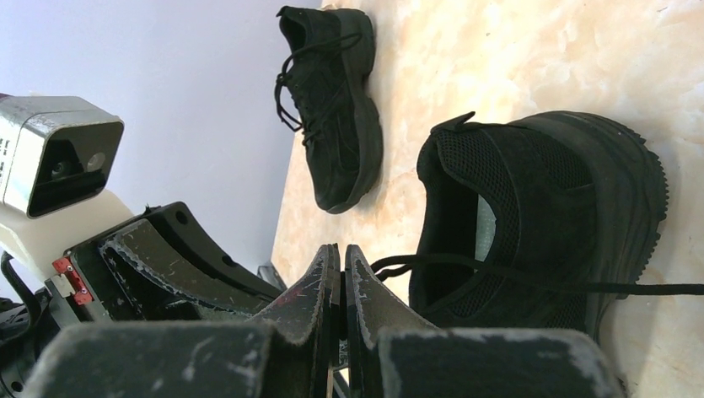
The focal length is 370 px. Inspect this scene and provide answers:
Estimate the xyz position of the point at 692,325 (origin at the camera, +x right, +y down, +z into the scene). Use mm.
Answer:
(162, 60, 171)

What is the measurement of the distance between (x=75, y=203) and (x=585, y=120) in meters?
0.247

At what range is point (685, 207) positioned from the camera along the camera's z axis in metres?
0.178

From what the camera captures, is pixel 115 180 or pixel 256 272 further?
pixel 256 272

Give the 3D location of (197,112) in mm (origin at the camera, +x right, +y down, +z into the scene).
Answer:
(-293, -164, 689)

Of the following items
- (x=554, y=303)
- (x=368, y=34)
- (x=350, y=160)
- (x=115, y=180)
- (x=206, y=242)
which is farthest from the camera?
(x=115, y=180)

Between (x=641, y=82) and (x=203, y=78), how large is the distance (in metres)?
0.668

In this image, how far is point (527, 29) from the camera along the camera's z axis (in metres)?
0.273

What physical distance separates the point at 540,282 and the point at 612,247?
0.040m

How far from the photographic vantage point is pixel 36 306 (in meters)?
0.163

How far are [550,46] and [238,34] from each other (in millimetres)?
594

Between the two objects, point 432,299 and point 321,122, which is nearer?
point 432,299

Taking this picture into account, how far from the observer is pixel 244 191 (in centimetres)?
76.5

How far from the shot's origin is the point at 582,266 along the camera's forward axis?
16.2cm

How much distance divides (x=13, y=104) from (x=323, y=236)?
43.3 centimetres

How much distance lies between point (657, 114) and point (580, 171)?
0.074m

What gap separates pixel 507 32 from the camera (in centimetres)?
29.0

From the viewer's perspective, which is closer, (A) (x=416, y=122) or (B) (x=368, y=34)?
(A) (x=416, y=122)

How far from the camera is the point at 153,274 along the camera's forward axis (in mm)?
149

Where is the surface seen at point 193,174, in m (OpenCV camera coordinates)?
(-0.311, -0.047, 0.714)

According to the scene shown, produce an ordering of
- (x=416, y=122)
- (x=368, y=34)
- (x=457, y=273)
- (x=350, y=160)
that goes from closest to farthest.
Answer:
(x=457, y=273) → (x=416, y=122) → (x=350, y=160) → (x=368, y=34)

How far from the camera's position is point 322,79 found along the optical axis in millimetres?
432

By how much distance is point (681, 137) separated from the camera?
183 mm
